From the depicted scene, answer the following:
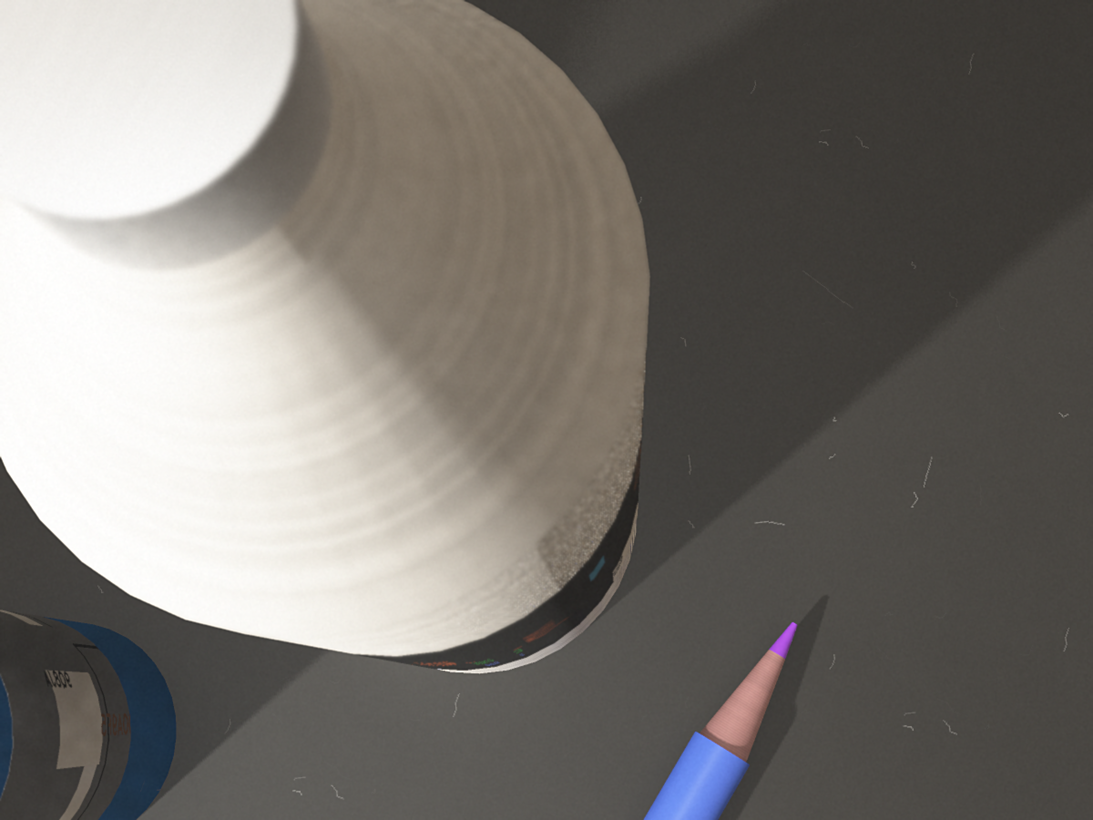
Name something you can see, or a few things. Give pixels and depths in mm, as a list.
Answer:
- bottle [321, 320]: 153 mm

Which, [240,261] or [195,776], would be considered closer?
[240,261]

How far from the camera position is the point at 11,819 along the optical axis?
319 millimetres

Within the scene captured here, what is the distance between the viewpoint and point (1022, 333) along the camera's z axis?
0.432 metres

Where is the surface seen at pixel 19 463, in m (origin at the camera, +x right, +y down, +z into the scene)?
(-0.065, 0.007, 0.194)

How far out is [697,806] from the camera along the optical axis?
0.397 m

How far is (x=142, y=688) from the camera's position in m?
0.403

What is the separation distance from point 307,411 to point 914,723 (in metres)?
0.293

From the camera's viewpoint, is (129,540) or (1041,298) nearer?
(129,540)

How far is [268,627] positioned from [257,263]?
65mm

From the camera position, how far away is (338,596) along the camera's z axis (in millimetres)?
187

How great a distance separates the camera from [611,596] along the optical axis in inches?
16.54

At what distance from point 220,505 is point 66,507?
0.090 ft

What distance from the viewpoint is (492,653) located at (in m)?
0.323

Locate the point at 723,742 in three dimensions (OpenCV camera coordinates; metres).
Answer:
(0.045, 0.084, 0.401)

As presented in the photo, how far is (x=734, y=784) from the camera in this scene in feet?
1.317

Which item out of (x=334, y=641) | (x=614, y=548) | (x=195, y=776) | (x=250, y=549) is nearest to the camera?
(x=250, y=549)

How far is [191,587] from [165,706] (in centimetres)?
24.3
